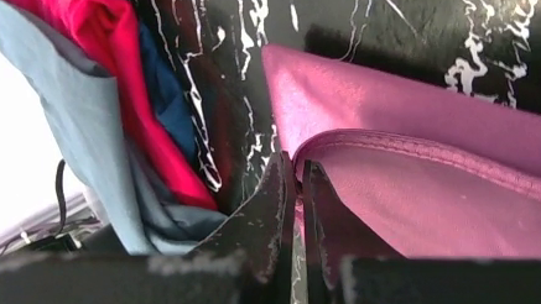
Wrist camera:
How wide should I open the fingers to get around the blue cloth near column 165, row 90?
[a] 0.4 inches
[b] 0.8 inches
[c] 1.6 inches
b
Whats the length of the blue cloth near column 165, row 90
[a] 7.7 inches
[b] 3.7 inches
b
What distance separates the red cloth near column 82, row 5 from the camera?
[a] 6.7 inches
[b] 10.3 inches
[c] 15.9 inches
b
